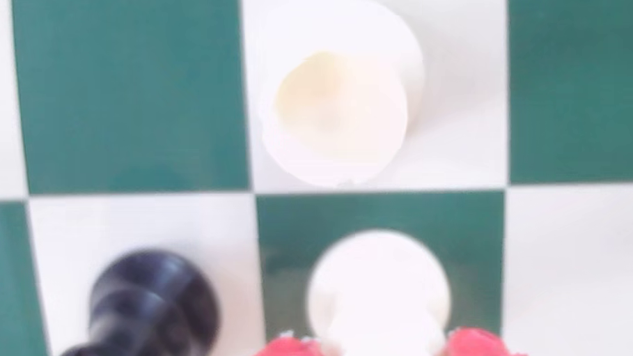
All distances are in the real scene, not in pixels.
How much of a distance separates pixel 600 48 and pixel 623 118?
1.1cm

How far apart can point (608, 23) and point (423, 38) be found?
27 mm

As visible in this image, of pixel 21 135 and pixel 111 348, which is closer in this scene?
pixel 111 348

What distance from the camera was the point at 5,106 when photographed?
128mm

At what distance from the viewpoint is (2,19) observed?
12.4 centimetres

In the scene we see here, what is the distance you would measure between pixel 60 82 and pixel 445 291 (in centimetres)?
6.6

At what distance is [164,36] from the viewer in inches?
4.84

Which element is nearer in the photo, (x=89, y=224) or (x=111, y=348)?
(x=111, y=348)

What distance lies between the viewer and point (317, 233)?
0.128 m

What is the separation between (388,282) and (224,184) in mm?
28

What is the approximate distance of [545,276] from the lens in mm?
127

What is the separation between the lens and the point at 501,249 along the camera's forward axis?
0.415ft

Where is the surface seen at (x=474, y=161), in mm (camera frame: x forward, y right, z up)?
(124, 23, 2)

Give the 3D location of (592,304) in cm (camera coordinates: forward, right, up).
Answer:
(12.7, 4.3, -2.0)

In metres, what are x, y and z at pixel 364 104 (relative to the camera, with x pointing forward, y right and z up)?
(0.091, 0.005, 0.008)

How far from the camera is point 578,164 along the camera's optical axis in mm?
122

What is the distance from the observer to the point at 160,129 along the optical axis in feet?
0.415

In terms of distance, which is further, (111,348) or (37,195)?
(37,195)

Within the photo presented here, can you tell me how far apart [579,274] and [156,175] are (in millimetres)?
66

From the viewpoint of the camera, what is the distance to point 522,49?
119mm
